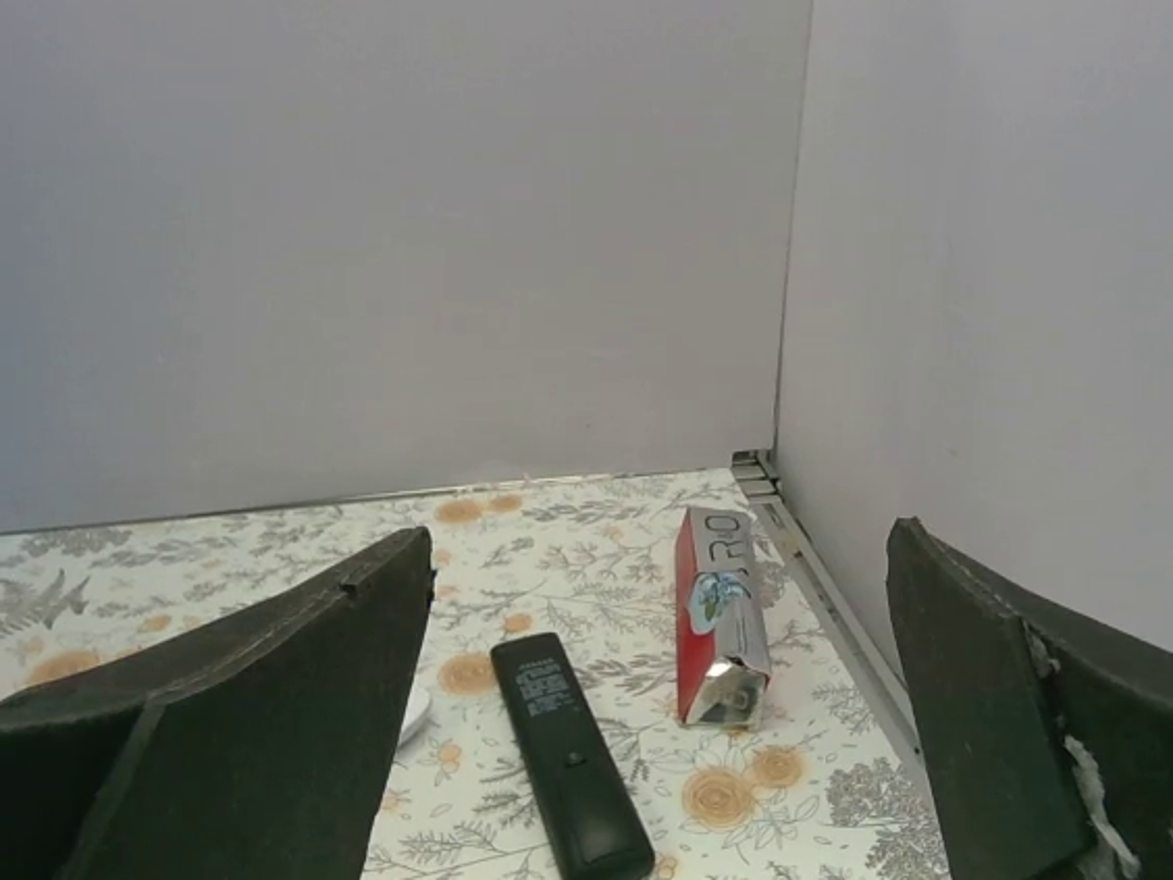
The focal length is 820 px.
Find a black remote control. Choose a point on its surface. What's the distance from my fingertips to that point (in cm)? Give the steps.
Where the fingertips would meet: at (658, 547), depth ≈ 14.9 cm
Black remote control: at (597, 839), depth ≈ 39.8 cm
Ahead = object depth - fingertip depth = 39.8 - 14.9 = 24.9 cm
Right of the fingertips ≈ -3.2 cm
Down from the fingertips ≈ 17.5 cm
Total distance = sqrt(ahead^2 + right^2 + down^2) = sqrt(24.9^2 + (-3.2)^2 + 17.5^2) = 30.6 cm
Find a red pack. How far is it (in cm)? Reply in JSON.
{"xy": [722, 662], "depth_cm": 47.8}
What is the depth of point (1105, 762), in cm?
7.6
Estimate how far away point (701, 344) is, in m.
0.75
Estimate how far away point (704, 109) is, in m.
0.66
